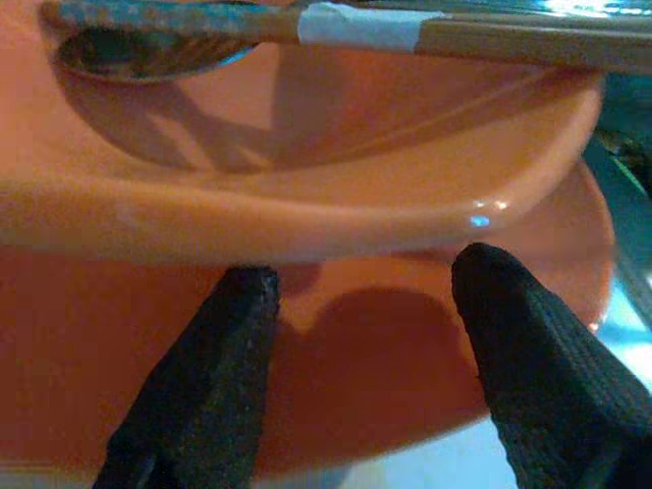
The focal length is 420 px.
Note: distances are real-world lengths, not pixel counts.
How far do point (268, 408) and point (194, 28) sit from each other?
3.66 inches

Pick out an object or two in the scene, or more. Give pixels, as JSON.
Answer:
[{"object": "spoon", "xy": [144, 52]}]

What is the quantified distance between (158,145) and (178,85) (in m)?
0.023

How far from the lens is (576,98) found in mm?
72

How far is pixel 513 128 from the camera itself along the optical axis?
0.076 metres

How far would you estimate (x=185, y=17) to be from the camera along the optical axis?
103 millimetres

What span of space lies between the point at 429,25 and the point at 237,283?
6.2 cm

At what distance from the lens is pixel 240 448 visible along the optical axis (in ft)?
0.230

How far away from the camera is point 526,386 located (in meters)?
0.069

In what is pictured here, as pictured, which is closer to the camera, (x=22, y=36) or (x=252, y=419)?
(x=252, y=419)

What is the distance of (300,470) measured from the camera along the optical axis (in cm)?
7.9

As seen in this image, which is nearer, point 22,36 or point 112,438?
point 112,438

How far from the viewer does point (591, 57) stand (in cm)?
6.9

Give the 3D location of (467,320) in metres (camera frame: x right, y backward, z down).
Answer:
(0.031, -0.092, 0.016)

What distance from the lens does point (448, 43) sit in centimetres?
7.6

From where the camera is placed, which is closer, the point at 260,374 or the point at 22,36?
the point at 260,374

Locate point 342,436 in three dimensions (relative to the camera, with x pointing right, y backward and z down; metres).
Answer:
(0.003, -0.083, 0.037)

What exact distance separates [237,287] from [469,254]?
0.052 m
